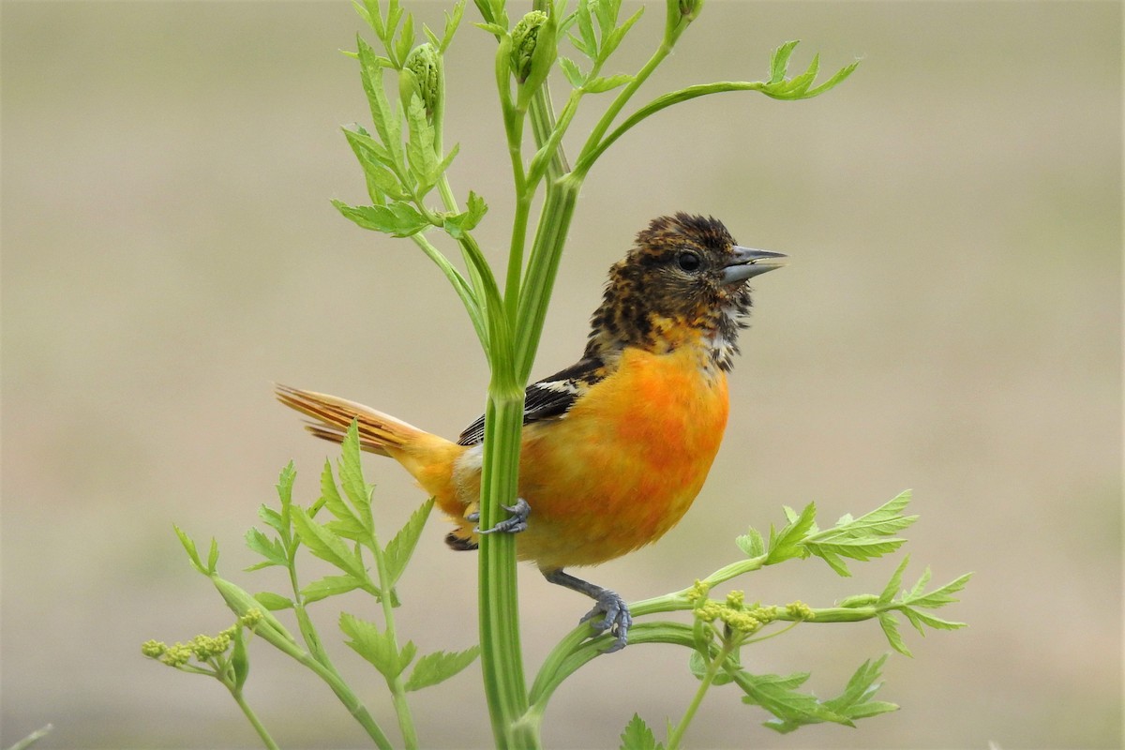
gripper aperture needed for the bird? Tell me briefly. The true width of the bird is 56 millimeters.
